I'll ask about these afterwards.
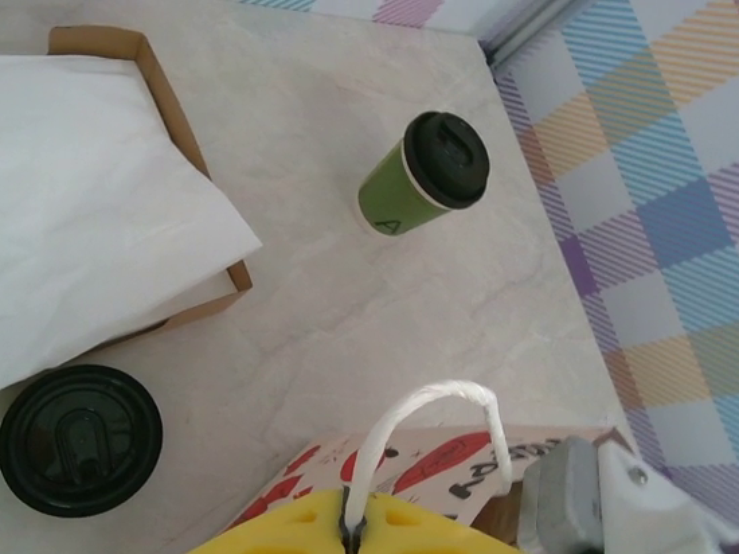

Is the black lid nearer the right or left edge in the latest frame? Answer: left
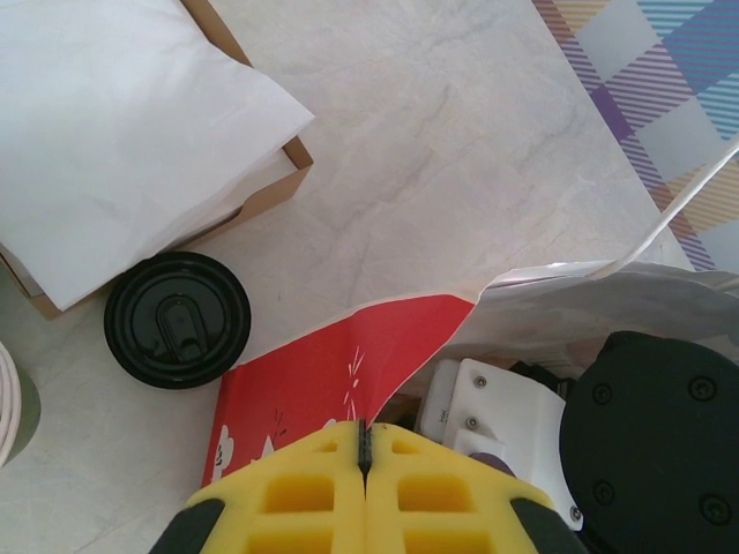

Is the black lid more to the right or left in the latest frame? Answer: left
